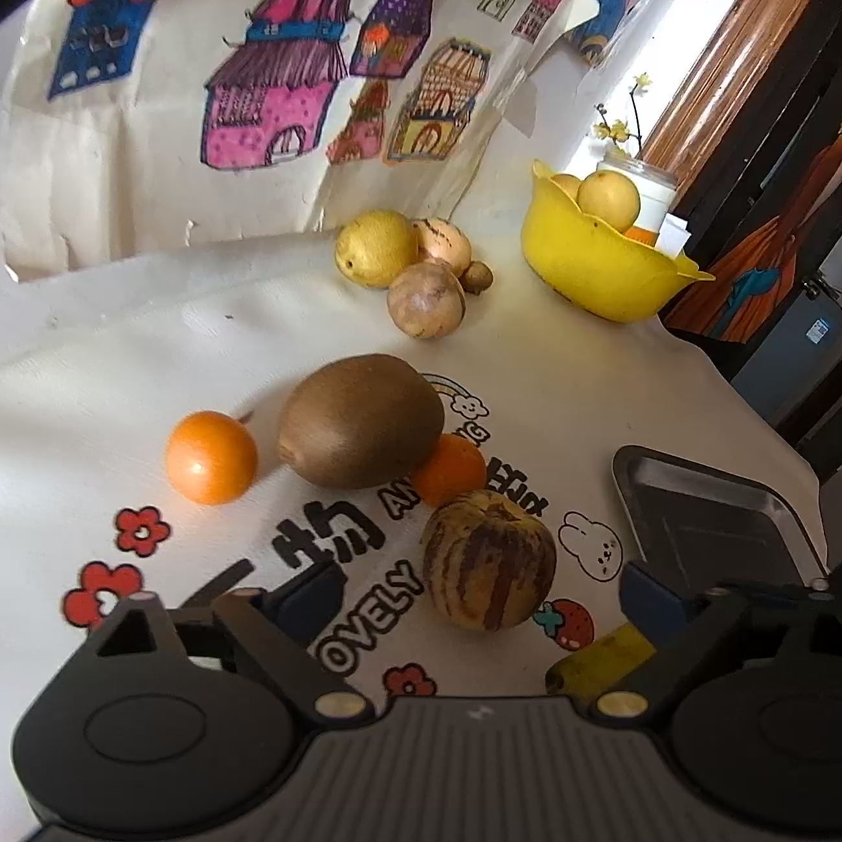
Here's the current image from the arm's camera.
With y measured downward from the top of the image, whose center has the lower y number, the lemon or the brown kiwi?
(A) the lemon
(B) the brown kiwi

(A)

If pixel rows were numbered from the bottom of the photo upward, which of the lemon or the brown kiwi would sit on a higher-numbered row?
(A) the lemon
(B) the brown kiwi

(A)

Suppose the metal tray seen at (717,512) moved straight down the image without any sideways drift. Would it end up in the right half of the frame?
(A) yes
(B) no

(A)

